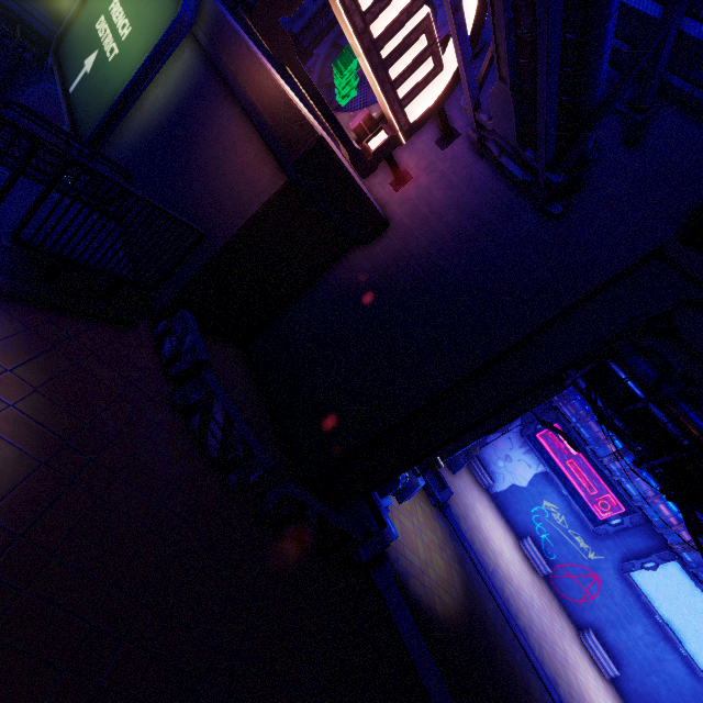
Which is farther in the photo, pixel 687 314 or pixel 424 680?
pixel 424 680

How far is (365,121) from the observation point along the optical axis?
9398 millimetres

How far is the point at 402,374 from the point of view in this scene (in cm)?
848

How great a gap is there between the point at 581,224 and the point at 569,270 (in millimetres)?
1012

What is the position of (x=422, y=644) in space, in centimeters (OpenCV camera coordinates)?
(182, 750, 901)

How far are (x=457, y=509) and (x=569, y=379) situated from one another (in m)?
9.73

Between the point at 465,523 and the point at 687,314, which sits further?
the point at 465,523

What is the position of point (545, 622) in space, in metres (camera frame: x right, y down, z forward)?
(9.87, 13.78, 17.89)

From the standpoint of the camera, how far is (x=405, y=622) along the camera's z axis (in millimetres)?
9023

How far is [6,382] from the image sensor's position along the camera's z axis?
5.20 metres

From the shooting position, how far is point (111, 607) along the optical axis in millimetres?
4566

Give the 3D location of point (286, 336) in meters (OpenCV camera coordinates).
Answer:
(-1.93, -0.44, 10.38)

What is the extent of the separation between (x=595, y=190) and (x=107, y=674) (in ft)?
36.6

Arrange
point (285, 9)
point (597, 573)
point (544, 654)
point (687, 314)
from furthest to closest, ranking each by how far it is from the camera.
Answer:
point (597, 573) → point (544, 654) → point (687, 314) → point (285, 9)

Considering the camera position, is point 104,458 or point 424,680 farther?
point 424,680

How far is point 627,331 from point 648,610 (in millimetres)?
22675

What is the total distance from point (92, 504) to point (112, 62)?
13175 mm

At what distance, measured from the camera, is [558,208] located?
7.20 meters

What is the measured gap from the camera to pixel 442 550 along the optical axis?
13.5 m

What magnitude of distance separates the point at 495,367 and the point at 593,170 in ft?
15.0

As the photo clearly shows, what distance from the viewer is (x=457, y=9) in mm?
5539

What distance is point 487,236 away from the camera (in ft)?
26.7

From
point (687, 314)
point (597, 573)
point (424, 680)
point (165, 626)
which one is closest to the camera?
point (165, 626)
